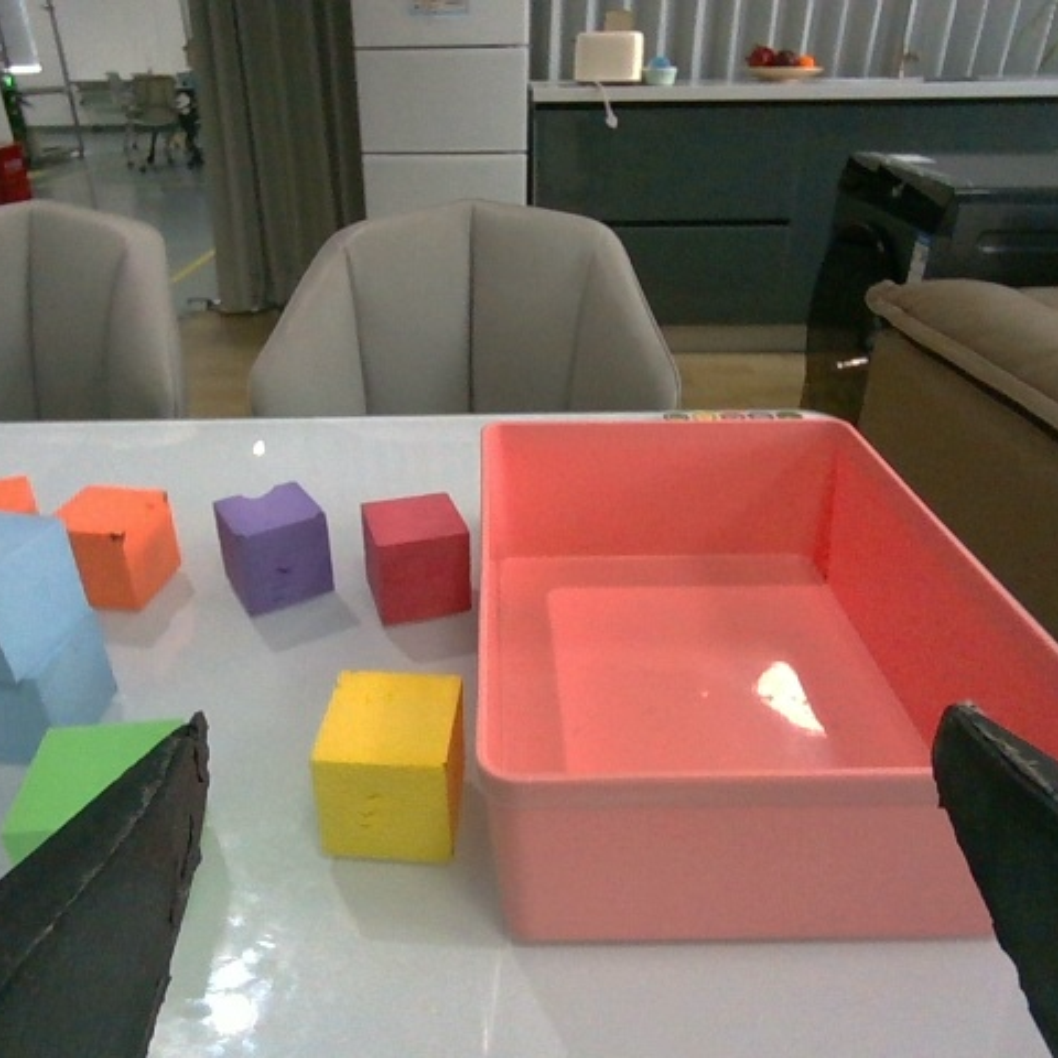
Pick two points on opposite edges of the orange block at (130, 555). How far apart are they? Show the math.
Actual span ≈ 8.4 cm
Edges: (106, 488), (147, 602)
Apparent span = √((147 − 106)² + (602 − 488)²) = 121 px
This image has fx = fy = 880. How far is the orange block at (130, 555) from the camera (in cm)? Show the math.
Distance from the camera = focal length × actual span ÷ apparent span = 880 × 8.4 ÷ 121 = 61.1 cm
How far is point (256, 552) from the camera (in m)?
0.557
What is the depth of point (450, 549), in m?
0.553
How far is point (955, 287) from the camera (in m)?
1.543
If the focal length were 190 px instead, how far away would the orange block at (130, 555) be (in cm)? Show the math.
Distance from the camera = focal length × actual span ÷ apparent span = 190 × 8.4 ÷ 121 = 13.2 cm
